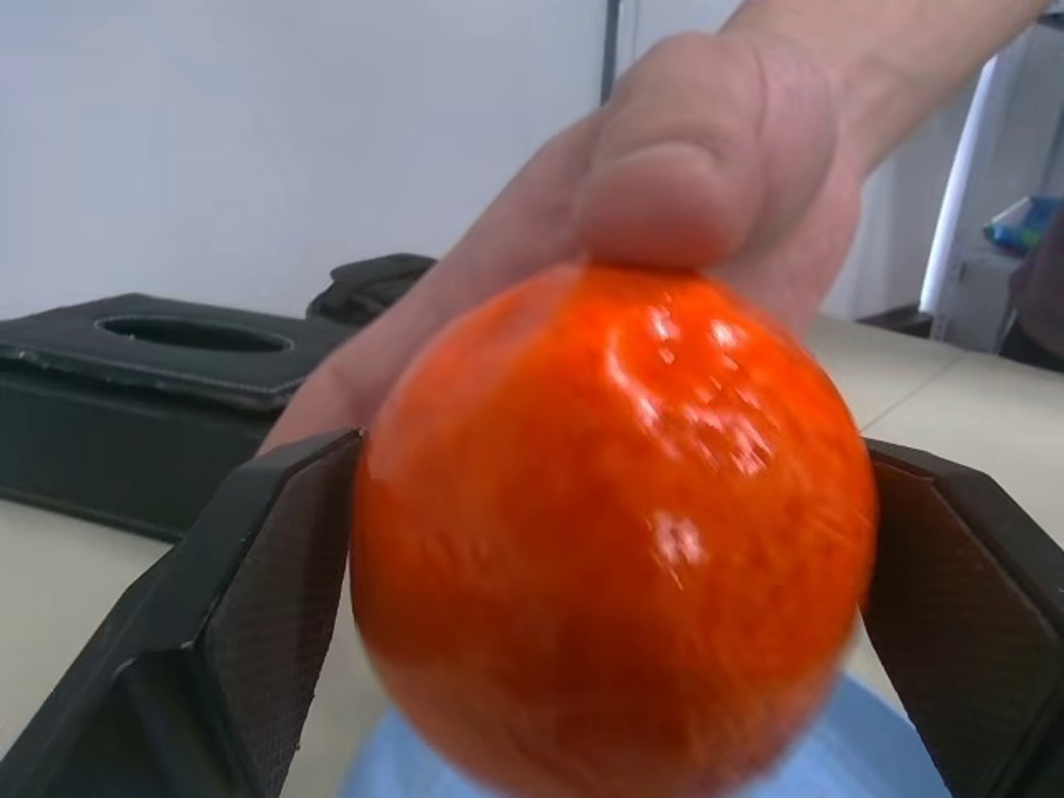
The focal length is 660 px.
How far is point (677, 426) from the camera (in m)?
0.070
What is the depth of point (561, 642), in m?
0.068
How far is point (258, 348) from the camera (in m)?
0.371
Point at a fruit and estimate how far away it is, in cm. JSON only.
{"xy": [617, 531], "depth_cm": 6.7}
